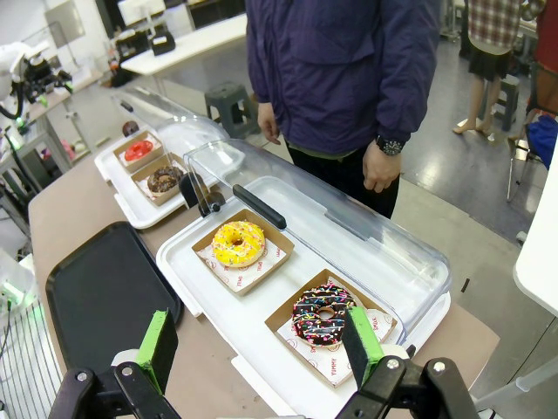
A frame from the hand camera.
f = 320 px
- the black tray seen at [103, 298] depth value: 54.6 cm
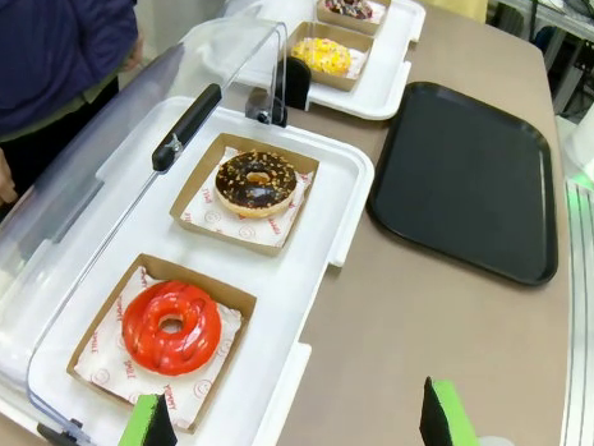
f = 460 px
- the black lid handle seen at [187, 128] depth value: 31.4 cm
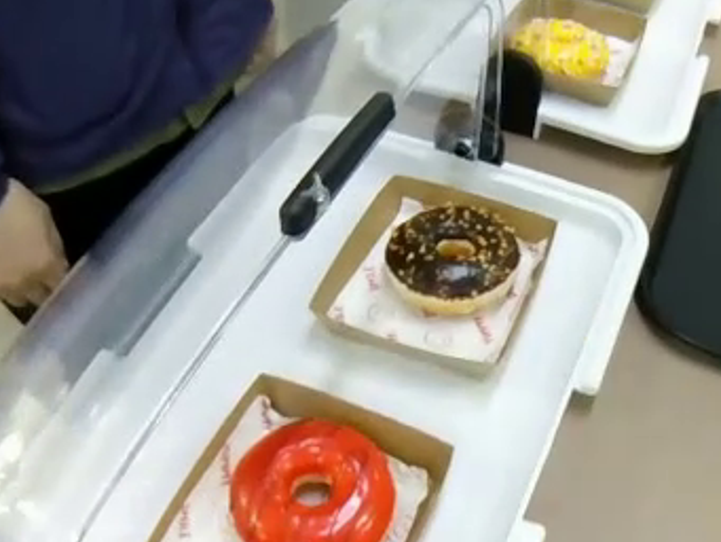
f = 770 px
- the point at [7, 147] depth value: 63.0 cm
